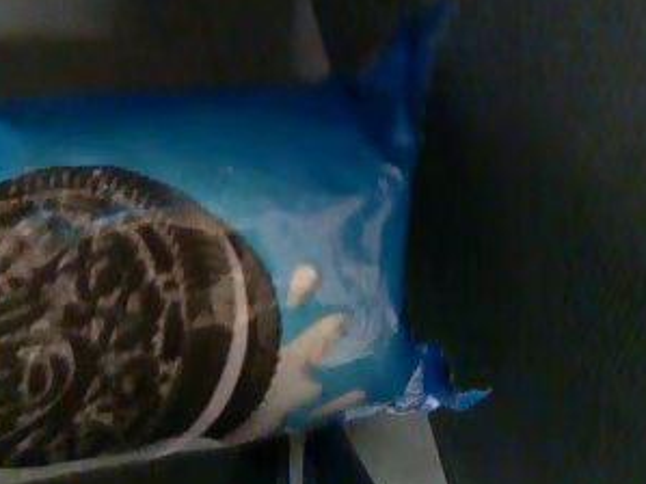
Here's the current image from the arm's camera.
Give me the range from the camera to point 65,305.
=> Its depth is about 6.9 centimetres.
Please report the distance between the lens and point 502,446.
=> It's roughly 9.8 centimetres from the lens.
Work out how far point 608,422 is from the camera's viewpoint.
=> The depth is 7.5 centimetres.
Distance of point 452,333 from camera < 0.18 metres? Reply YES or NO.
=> YES.
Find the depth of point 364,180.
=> Maybe 7.9 centimetres.
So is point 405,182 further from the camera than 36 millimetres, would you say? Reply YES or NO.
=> YES.
